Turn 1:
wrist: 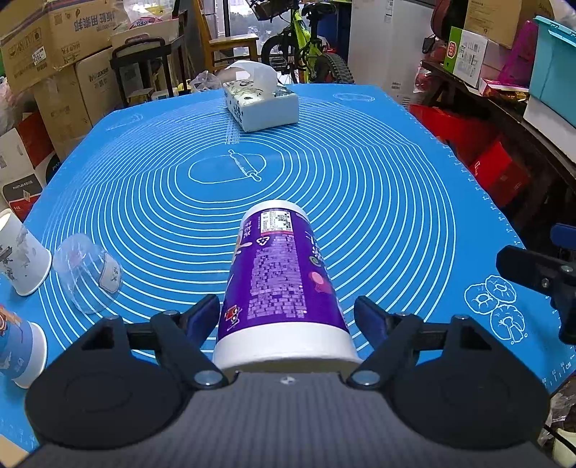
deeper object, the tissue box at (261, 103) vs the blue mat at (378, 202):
the tissue box
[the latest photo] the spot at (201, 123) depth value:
40.8 cm
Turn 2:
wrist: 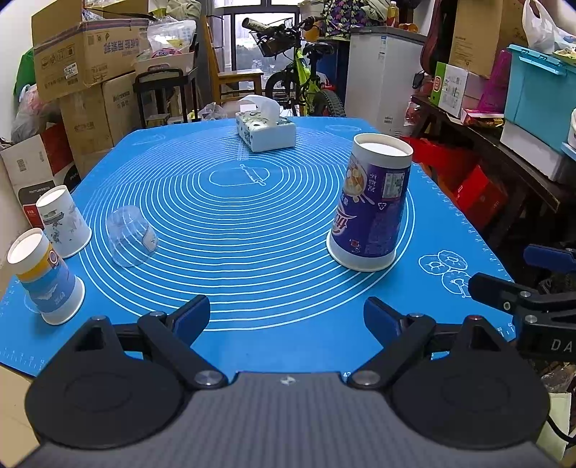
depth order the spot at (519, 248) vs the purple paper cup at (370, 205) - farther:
the spot at (519, 248)
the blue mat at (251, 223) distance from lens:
32.5 cm
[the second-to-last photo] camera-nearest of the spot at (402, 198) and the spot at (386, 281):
the spot at (386, 281)
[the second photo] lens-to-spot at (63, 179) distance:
78.1 cm
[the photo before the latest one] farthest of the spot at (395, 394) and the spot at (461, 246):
the spot at (461, 246)
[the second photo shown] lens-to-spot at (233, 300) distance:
24.0 cm
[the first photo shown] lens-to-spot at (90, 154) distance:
36.8 cm
